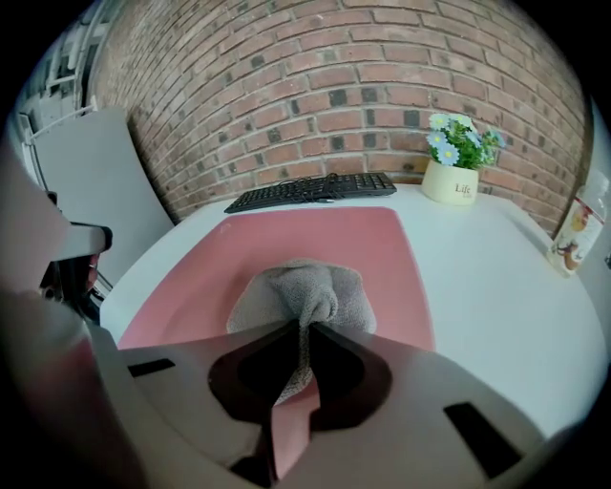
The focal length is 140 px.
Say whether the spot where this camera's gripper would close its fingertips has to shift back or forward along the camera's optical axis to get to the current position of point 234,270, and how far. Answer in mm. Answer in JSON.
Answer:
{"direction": "forward", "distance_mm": 83}

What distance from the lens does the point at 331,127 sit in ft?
1.003

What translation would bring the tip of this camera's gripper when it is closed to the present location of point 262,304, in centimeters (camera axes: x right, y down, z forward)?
(-3.2, -0.4, 1.3)

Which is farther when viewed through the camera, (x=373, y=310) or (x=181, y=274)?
(x=181, y=274)

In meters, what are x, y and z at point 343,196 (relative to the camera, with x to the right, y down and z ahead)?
(0.079, -0.112, 0.291)

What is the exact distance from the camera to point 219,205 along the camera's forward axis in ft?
1.619

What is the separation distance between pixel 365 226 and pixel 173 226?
0.998 m

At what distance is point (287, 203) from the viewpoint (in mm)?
331

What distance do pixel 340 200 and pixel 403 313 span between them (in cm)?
25.3

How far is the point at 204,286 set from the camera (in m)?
0.177

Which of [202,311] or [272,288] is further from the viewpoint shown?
[202,311]

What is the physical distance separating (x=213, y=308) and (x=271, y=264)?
9.0cm

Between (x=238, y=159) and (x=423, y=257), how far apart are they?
56.3 cm

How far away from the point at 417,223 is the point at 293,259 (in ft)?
0.645

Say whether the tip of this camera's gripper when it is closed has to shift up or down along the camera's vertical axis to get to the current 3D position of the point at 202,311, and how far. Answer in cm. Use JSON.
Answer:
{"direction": "down", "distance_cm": 2.3}

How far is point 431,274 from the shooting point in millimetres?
123

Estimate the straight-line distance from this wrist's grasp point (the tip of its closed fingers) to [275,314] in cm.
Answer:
2.3

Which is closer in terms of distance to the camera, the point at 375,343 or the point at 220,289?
the point at 375,343

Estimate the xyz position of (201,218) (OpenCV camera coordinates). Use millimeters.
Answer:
(-365, -107, 433)

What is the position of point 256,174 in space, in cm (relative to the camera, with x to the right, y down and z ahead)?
(-17.1, -25.5, 44.6)

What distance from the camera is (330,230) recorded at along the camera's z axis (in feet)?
0.706

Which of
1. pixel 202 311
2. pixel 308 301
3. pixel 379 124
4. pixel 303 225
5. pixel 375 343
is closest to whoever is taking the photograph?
pixel 375 343

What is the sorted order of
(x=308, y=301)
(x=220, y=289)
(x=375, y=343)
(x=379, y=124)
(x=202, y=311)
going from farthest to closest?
(x=379, y=124)
(x=220, y=289)
(x=202, y=311)
(x=308, y=301)
(x=375, y=343)

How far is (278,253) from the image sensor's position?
0.651 feet

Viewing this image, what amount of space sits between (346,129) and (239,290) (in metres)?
0.425

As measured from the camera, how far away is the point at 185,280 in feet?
0.637

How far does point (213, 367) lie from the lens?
41 millimetres
